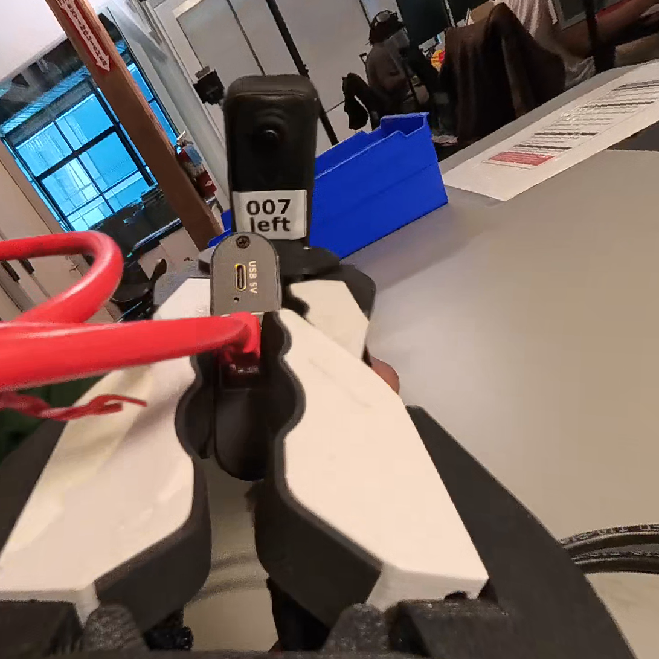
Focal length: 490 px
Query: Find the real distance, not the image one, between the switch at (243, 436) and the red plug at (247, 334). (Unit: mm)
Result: 36 mm.
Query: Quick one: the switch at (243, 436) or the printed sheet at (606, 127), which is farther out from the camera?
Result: The printed sheet.
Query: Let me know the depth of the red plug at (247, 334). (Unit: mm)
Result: 112 mm.
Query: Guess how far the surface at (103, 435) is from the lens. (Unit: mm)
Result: 81 mm.
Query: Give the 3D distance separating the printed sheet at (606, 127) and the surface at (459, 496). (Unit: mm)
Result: 610 mm.
